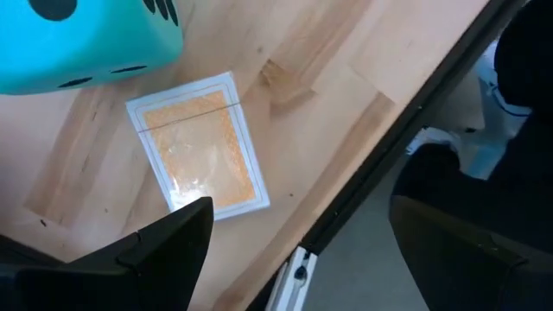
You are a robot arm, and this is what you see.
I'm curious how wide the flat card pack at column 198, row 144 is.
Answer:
My estimate is 6.5 centimetres.
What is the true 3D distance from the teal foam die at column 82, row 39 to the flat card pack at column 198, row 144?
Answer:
8.5 centimetres
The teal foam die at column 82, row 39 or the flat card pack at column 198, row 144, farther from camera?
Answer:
Probably the flat card pack.
